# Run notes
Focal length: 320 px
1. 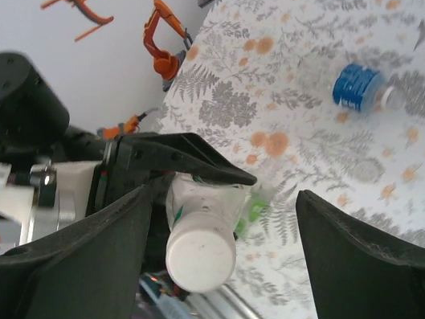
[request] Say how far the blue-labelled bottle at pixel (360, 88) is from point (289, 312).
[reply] 34.0 cm.
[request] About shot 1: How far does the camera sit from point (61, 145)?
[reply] 27.6 cm.
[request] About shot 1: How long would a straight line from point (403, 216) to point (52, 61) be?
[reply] 71.1 cm.
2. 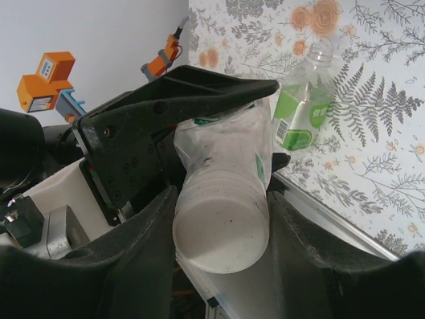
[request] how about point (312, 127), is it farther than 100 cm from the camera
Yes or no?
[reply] No.
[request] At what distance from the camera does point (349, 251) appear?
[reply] 7.5 cm.
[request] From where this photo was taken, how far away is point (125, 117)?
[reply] 17.7 cm.
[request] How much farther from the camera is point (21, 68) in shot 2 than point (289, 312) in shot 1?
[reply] 15.6 cm.
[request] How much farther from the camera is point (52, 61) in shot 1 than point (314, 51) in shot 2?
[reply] 26.0 cm.
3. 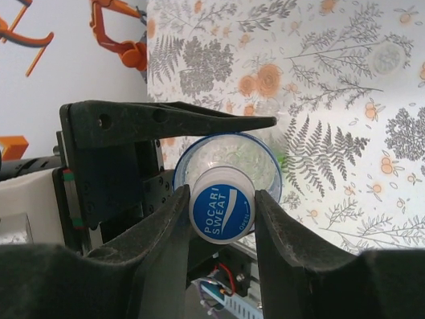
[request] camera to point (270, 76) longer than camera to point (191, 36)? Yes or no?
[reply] No.
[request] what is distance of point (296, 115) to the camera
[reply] 40.0 cm.
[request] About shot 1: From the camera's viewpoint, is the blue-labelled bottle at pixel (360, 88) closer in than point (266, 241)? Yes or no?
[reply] Yes.
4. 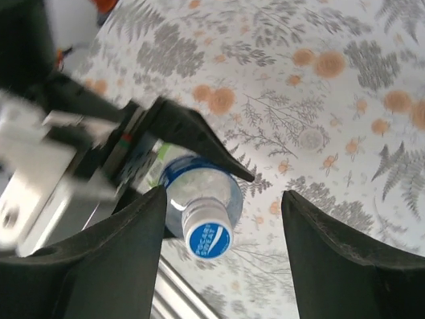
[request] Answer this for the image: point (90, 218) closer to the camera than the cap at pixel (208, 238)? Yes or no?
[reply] Yes.
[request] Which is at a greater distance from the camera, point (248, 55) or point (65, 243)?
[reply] Point (248, 55).
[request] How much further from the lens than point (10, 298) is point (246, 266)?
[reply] 38.7 cm.
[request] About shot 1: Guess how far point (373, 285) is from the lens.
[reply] 7.0 cm.
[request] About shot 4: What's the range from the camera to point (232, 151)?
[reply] 48.5 cm.
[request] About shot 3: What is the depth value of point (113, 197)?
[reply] 17.0 cm.
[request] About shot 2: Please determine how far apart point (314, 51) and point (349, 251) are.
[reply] 39.9 cm.
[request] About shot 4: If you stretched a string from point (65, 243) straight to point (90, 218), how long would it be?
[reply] 5.8 cm.
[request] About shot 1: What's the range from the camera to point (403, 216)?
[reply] 40.2 cm.
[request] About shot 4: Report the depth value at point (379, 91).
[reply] 40.7 cm.
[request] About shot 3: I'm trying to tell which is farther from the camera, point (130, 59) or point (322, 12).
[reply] Point (130, 59).
